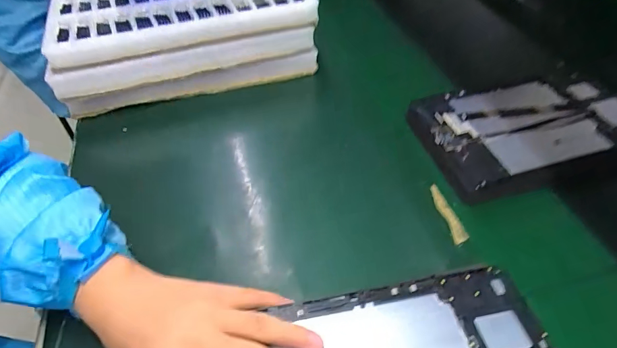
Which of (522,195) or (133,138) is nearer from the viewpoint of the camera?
(522,195)

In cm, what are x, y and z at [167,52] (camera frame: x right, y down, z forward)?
(-17.2, -14.7, 47.2)

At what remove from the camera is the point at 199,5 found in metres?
0.51

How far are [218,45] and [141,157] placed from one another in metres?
0.19

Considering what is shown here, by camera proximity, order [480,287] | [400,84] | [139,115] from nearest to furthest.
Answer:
[480,287], [139,115], [400,84]

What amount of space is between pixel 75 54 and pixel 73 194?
232 millimetres

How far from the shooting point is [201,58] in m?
0.49

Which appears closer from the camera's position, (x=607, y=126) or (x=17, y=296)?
(x=17, y=296)

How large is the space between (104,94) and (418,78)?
1.536ft

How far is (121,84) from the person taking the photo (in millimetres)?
482

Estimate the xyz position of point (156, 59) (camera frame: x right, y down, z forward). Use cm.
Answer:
(-18.7, -13.9, 47.4)

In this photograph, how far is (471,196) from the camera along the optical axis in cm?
38.3

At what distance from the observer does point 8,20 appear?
0.80 meters

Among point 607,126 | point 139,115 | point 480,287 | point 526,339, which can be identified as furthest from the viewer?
point 139,115

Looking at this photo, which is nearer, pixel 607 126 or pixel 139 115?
pixel 607 126

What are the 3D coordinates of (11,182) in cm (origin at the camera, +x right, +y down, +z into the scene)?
(-23.2, 0.7, 29.5)

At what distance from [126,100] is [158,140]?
0.07m

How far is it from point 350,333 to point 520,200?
0.25 m

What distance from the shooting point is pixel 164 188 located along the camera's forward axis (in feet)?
1.80

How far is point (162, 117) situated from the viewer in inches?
20.84

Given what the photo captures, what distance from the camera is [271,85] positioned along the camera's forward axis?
54.4 cm

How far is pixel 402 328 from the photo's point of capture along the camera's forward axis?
27.0 centimetres

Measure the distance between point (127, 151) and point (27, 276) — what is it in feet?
0.94
